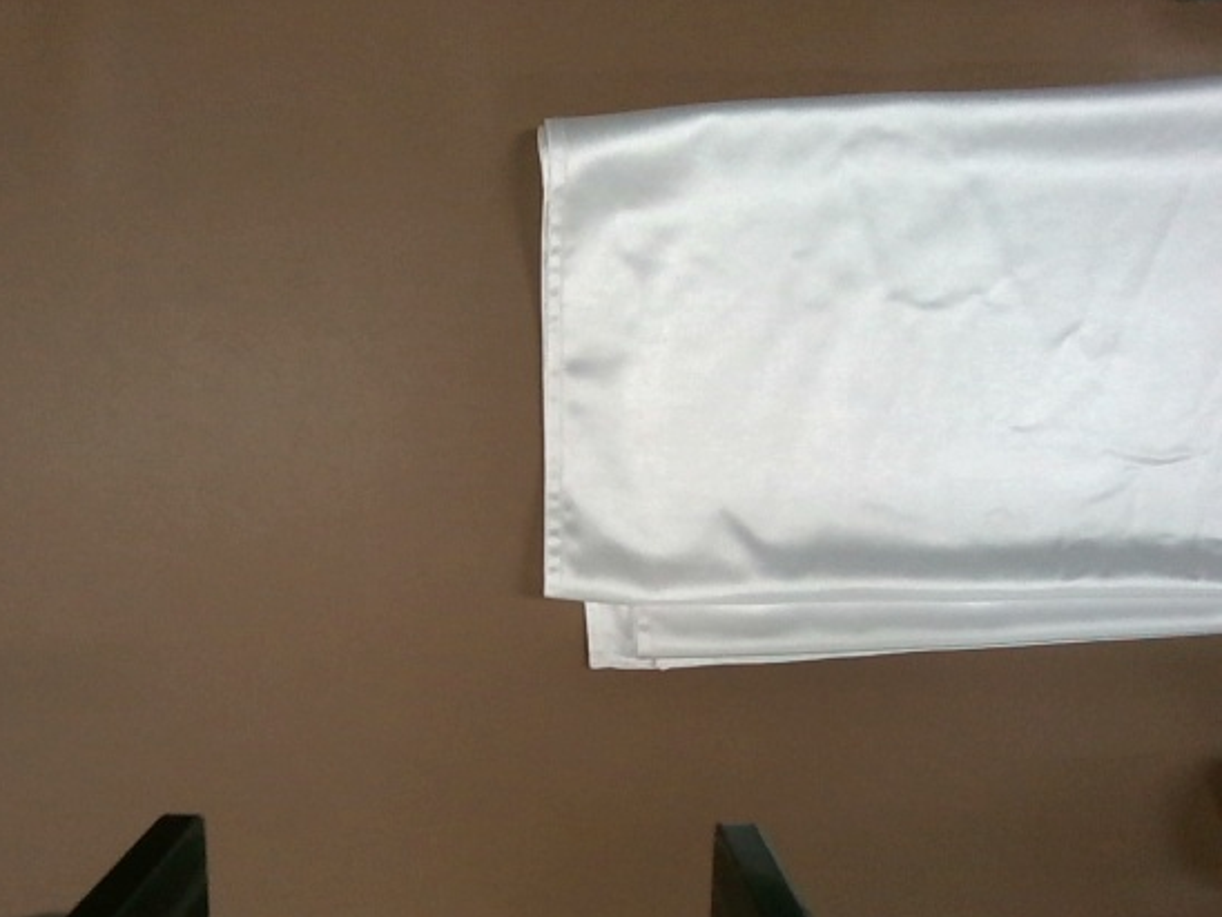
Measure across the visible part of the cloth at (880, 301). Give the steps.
Real span ≈ 35.8 cm
Edge pixels: (871, 97), (898, 650)
Span in the image = √((898 - 871)² + (650 - 97)²) = 554 px
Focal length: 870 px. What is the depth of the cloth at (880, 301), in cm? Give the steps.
Distance = focal length × real span / span in the image = 870 × 35.8 / 554 = 56.2 cm
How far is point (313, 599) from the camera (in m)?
0.58
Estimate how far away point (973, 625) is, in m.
0.58
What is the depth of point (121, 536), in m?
0.58
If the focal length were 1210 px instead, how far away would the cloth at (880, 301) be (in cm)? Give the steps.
Distance = focal length × real span / span in the image = 1210 × 35.8 / 554 = 78.2 cm
